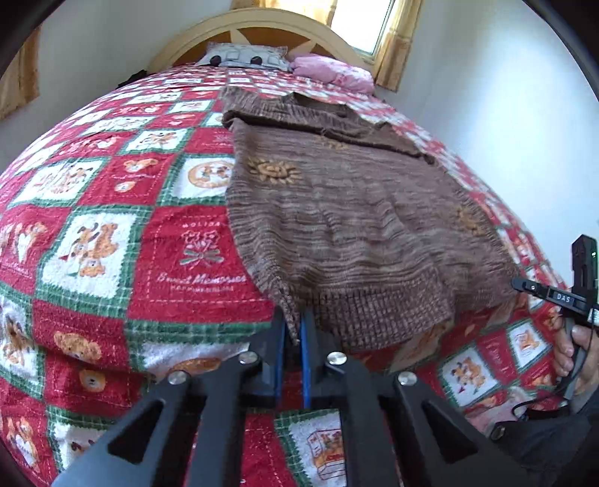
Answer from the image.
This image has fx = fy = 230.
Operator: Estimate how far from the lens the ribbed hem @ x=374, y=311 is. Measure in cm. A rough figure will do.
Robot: 14
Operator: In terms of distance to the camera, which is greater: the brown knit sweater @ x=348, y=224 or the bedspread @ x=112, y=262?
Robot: brown knit sweater
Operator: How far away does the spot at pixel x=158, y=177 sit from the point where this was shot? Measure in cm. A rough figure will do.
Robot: 18
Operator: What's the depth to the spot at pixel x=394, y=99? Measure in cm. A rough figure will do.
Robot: 168
